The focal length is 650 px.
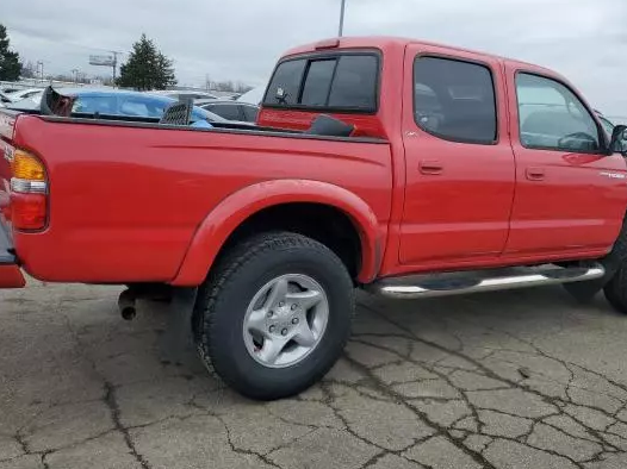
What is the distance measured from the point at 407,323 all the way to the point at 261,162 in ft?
7.23

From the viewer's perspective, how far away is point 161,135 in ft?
9.45

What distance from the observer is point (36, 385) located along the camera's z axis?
3483 mm

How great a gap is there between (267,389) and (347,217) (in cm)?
99

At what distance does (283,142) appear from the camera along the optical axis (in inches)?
127

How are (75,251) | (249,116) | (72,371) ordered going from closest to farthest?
1. (75,251)
2. (72,371)
3. (249,116)

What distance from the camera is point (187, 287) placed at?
125 inches

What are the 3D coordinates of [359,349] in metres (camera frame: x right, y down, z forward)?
(0.30, 0.74, 4.27)

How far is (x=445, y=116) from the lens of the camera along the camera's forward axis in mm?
3923

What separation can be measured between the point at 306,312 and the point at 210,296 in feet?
1.95

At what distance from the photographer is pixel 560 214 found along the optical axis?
4456 millimetres

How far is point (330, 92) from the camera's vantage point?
4.19m

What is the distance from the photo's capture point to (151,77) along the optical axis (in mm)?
40486

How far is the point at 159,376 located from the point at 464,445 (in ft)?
5.52

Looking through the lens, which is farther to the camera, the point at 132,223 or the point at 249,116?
the point at 249,116

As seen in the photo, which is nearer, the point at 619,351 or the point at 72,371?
the point at 72,371

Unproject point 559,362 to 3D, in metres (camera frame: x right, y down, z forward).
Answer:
(1.57, 0.82, 4.19)

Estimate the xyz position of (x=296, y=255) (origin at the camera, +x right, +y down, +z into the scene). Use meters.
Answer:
(-0.09, 0.10, 3.27)

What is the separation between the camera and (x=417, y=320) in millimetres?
4941

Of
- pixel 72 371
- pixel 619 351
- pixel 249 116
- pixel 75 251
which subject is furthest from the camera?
pixel 249 116

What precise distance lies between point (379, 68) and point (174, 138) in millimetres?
1421

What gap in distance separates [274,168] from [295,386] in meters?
1.14
